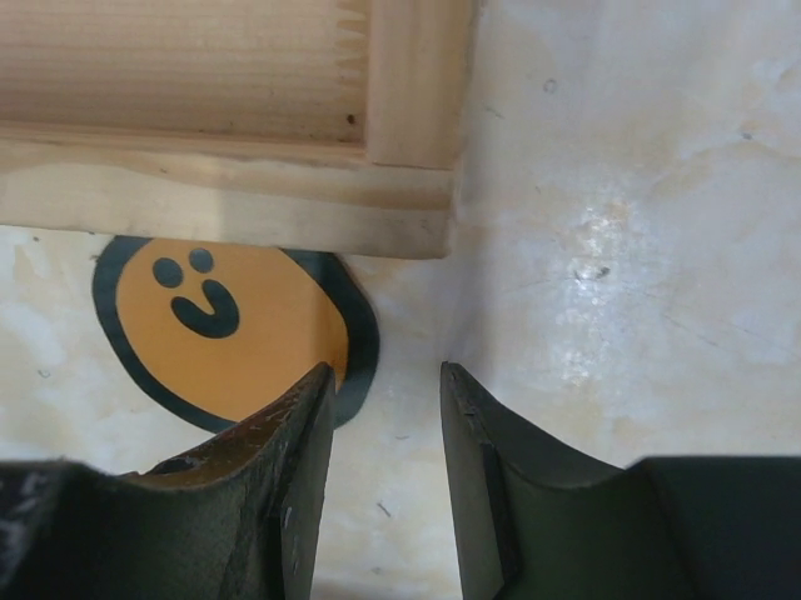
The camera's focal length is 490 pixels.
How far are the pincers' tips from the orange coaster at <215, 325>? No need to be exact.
approx 2 in

